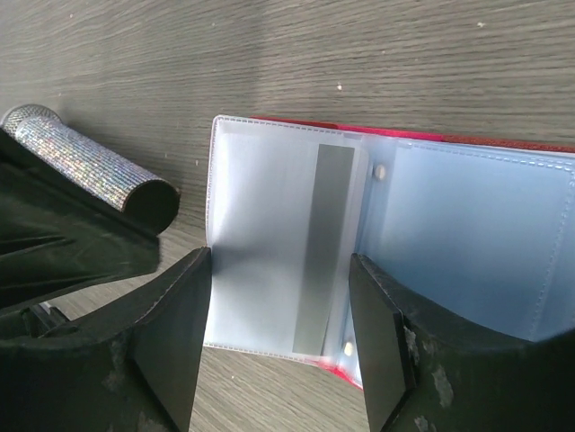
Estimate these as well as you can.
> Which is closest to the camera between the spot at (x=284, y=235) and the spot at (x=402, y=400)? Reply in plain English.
The spot at (x=402, y=400), I think.
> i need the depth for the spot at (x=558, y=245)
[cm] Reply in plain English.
The spot at (x=558, y=245) sits about 10.7 cm away.
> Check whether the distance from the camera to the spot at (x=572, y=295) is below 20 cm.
yes
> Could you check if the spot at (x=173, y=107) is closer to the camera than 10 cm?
no
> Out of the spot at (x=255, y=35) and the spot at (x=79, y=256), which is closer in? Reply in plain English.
The spot at (x=79, y=256) is nearer.
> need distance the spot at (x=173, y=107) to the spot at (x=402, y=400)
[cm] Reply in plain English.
Estimated: 22.0 cm.
